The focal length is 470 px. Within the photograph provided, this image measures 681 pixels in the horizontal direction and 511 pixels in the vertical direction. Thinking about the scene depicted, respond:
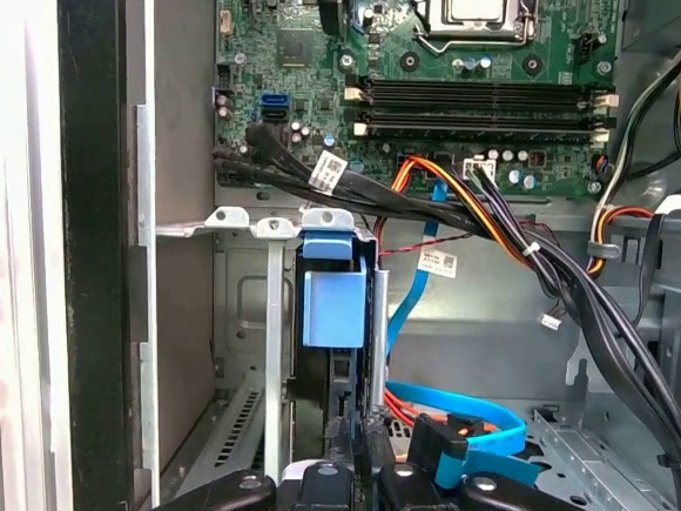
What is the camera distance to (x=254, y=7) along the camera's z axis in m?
0.281

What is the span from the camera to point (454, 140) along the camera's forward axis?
287 mm

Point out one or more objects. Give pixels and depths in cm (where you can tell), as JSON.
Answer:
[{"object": "flat blue cable", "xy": [497, 442]}, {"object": "drive cage", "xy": [227, 220], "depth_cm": 15.6}]

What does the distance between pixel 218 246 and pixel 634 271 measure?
0.814 feet

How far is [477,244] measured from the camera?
31.8cm

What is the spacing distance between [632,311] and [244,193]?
0.757ft

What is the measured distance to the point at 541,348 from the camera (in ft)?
1.066

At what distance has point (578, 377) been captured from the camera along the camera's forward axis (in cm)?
26.4

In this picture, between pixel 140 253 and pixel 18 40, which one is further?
pixel 18 40

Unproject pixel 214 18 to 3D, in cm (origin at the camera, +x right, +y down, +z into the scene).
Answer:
(-7.8, -14.7, 28.5)

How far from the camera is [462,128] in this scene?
258mm

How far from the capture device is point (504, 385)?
12.90 inches

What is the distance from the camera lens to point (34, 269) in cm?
32.0

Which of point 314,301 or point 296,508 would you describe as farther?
point 314,301

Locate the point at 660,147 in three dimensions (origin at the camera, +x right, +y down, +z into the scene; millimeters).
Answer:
(203, -69, 299)

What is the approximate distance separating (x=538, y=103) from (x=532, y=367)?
175 mm

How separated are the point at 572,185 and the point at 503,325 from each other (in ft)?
0.337

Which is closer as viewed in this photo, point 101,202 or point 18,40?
point 101,202
